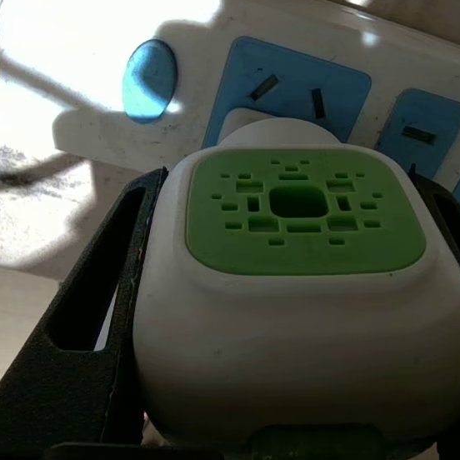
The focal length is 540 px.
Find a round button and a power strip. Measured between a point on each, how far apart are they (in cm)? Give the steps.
Round button: at (148, 69), depth ≈ 13.2 cm
Power strip: at (105, 2), depth ≈ 12.5 cm
Difference across the image ≈ 1.7 cm
Depth difference = 13.2 − 12.5 = 0.7 cm
Straight-line distance = √(difference across the image² + depth difference²) = √(1.7² + 0.7²) = 1.8 cm
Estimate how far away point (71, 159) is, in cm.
16.0
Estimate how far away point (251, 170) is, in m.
0.091
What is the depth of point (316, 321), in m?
0.071
